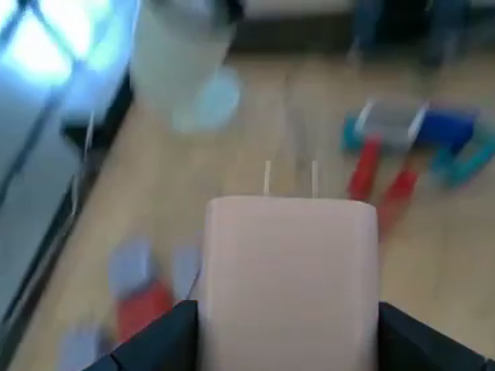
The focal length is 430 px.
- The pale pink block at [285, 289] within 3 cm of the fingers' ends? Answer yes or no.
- Yes
